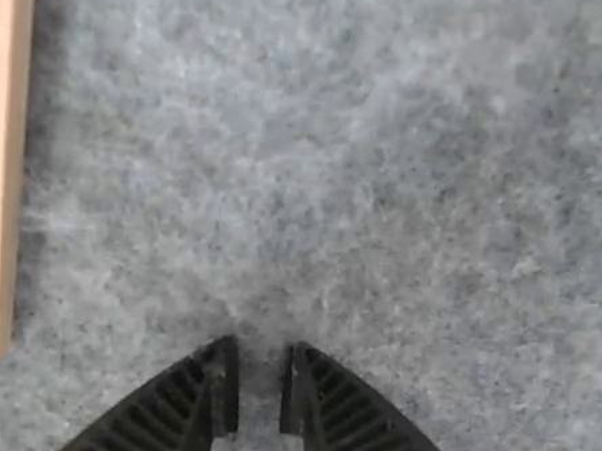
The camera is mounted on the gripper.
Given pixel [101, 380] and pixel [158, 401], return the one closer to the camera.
pixel [158, 401]
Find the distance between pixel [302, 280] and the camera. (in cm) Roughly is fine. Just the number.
12
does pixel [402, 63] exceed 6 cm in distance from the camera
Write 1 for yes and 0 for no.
1
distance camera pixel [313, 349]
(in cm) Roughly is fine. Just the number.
11
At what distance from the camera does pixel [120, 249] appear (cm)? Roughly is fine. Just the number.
11
